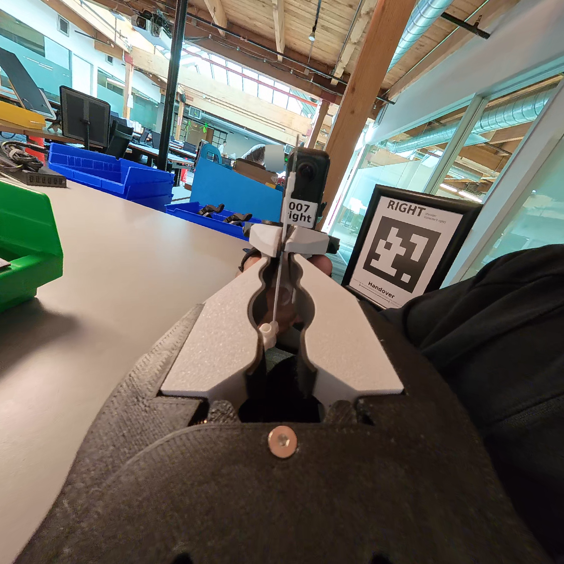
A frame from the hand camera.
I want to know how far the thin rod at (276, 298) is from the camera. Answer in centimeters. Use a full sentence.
The thin rod at (276, 298) is at a depth of 15.7 centimeters.
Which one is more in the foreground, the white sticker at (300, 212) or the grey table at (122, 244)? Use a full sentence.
Checking the white sticker at (300, 212) against the grey table at (122, 244), the one with less depth is the white sticker.
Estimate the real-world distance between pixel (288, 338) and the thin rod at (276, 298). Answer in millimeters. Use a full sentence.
As the crow flies, pixel (288, 338) to the thin rod at (276, 298) is 158 millimeters.
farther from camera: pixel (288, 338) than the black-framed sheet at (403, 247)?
no
